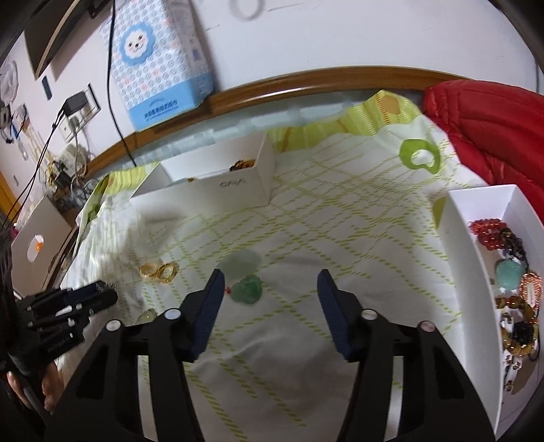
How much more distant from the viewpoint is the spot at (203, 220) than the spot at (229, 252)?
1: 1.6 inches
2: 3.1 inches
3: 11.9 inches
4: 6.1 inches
1: 1.6 inches

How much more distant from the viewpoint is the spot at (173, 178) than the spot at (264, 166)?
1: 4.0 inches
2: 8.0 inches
1: 4.0 inches

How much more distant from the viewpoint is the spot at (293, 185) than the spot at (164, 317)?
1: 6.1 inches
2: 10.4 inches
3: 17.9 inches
1: 6.1 inches

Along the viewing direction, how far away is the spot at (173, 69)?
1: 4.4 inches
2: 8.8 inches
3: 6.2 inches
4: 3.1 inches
2: 8.8 inches

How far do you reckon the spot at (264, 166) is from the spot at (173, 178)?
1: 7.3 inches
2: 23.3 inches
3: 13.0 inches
1: 7.3 inches

